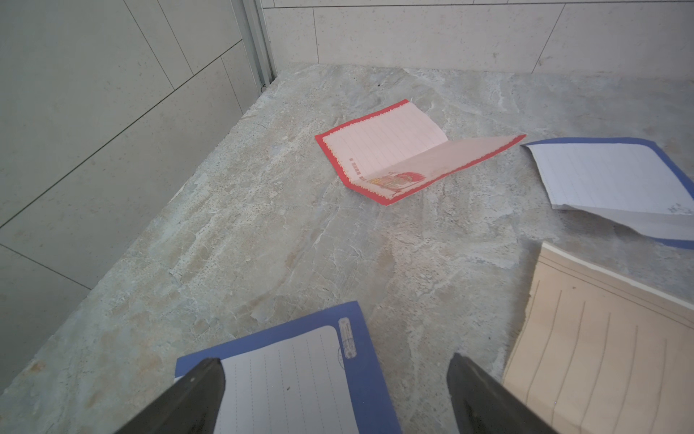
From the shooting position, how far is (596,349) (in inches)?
5.39

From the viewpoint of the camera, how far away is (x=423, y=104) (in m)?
0.292

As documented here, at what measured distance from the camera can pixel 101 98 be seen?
0.699 feet

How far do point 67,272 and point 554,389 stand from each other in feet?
1.201

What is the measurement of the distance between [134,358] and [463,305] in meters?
0.217

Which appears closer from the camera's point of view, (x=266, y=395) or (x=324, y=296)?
(x=266, y=395)

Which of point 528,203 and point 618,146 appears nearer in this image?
point 528,203

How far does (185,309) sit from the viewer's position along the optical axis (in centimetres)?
17.4

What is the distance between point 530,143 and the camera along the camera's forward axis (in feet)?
0.775

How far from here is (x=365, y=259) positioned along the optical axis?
0.602ft

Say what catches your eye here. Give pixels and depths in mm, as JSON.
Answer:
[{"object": "red-edged sheet", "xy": [382, 150], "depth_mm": 250}]

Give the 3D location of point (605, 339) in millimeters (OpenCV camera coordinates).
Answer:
(155, 60, 139)

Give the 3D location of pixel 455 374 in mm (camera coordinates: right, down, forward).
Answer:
(42, 49, 86)

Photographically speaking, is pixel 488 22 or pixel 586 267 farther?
pixel 488 22

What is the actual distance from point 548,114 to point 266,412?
363 millimetres

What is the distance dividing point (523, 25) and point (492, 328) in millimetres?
383

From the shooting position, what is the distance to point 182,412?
2.74 inches

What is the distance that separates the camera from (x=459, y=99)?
0.290 m
